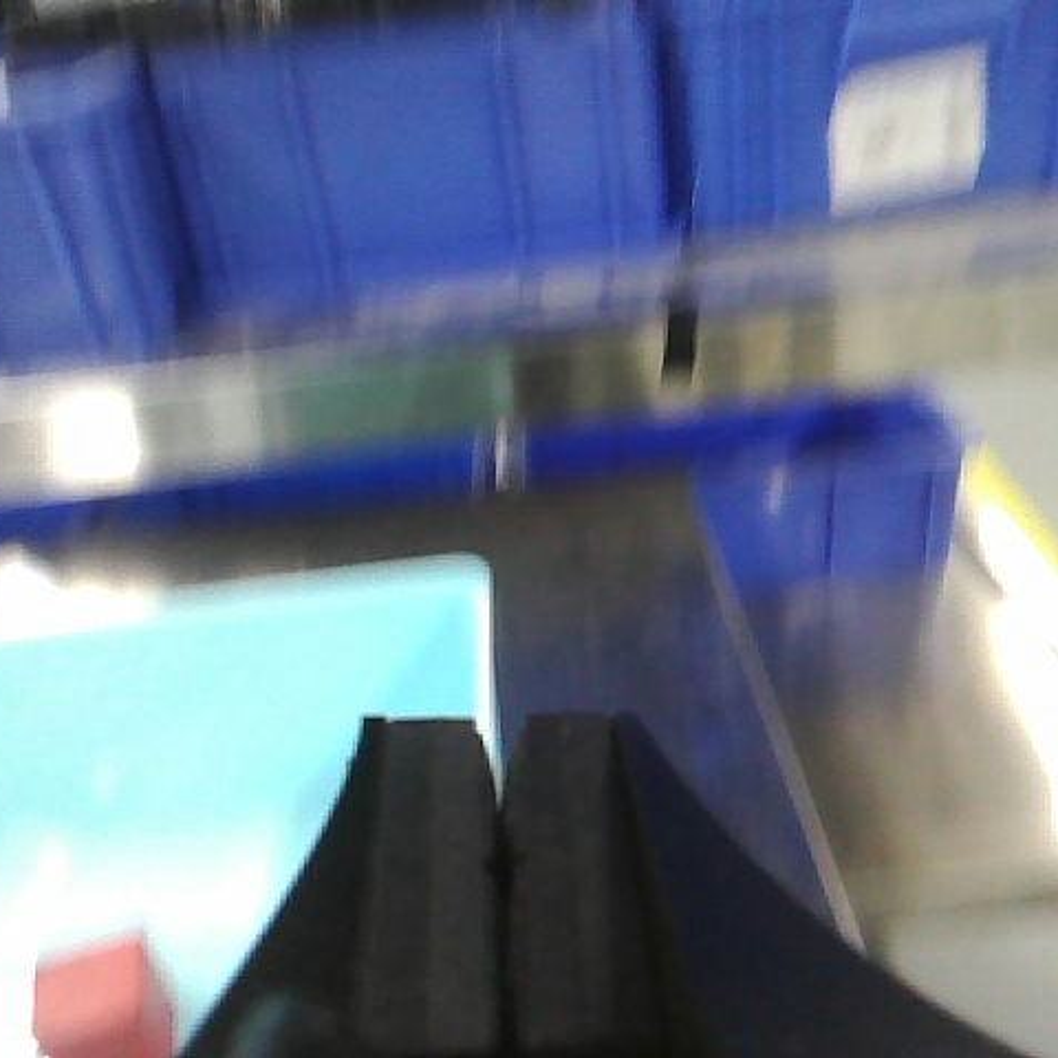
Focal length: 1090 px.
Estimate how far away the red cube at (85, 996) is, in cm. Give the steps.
True size ~ 4.0 cm
Opposite edges: (36, 996), (168, 996)
Size in pixels = 168 - 36 = 132 px
Depth = focal length * true size / size in pixels = 1090 * 4.0 / 132 = 33.0 cm
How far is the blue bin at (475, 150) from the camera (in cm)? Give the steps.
True size ~ 32.3 cm
Opposite edges: (181, 187), (660, 128)
Size in pixels = sqrt((660 - 181)**2 + (187 - 128)**2) = 483 px
Depth = focal length * true size / size in pixels = 1090 * 32.3 / 483 = 72.9 cm
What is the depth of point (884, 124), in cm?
73.7
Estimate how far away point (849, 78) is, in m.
0.726
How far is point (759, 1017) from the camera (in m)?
0.069
